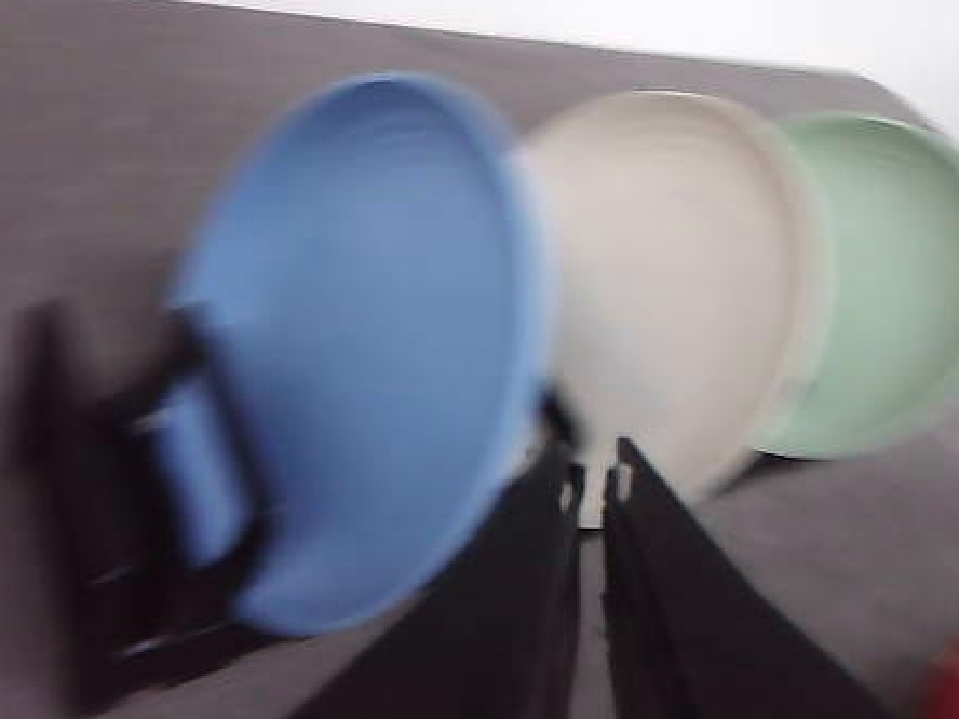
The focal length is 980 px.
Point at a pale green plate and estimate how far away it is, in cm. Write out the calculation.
Location: (916, 221)
Opposite edges: (877, 446), (903, 123)
Size in the image = √((903 − 877)² + (446 − 123)²) = 324 px
Actual size ≈ 18.4 cm
Depth = focal length × actual size ÷ size in the image = 980 × 18.4 ÷ 324 = 55.7 cm
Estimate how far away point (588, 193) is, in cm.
49.7
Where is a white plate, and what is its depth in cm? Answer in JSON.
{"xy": [681, 214], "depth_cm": 47.0}
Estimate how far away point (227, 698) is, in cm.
34.8
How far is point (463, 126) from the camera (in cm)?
37.4
